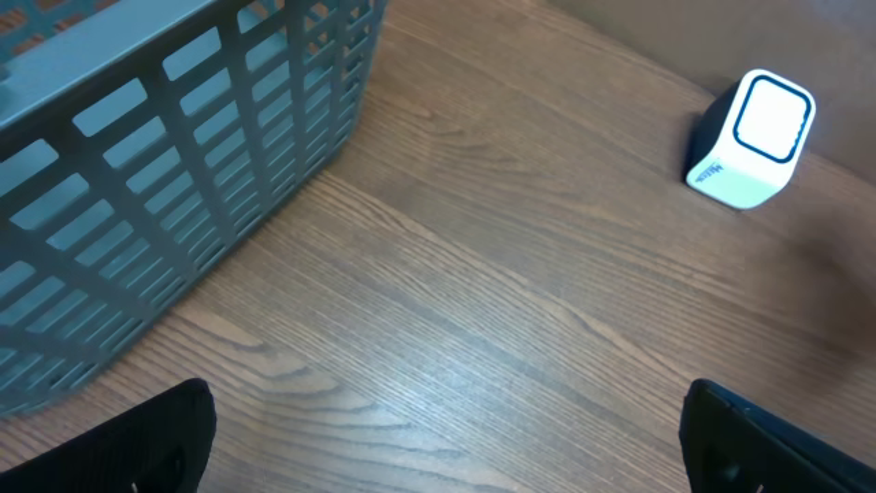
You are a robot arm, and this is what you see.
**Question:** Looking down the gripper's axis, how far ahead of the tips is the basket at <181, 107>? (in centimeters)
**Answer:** About 12.1 cm.

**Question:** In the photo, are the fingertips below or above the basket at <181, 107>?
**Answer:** Below.

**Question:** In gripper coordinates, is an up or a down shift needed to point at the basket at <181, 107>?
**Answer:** Up.

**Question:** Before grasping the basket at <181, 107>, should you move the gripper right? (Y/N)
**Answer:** N.

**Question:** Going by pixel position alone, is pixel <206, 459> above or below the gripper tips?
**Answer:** Below.

